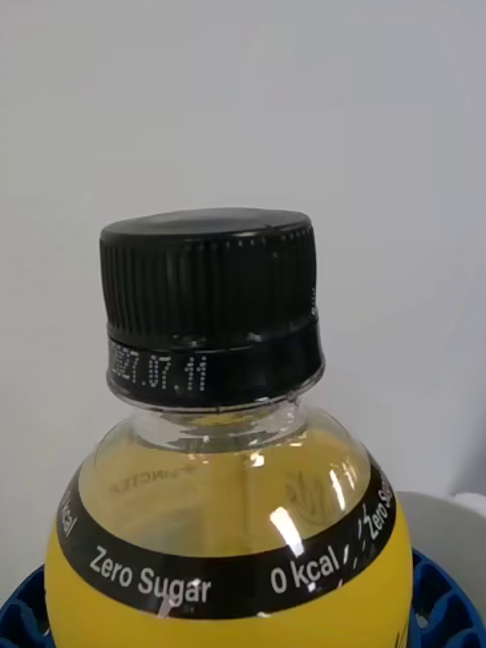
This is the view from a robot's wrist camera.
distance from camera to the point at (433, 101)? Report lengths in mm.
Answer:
380
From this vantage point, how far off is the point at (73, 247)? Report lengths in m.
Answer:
0.229
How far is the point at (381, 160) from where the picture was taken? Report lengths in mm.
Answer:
356
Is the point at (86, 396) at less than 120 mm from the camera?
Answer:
No
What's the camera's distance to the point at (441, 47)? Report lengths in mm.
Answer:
371
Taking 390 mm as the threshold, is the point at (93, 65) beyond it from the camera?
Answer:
No
